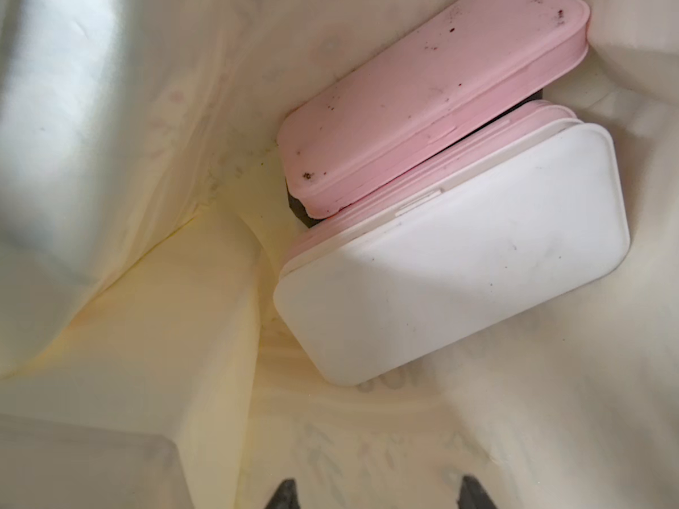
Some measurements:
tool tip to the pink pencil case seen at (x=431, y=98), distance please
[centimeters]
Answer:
The pink pencil case seen at (x=431, y=98) is 19.9 cm away.
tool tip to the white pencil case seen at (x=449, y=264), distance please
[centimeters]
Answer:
The white pencil case seen at (x=449, y=264) is 14.3 cm away.
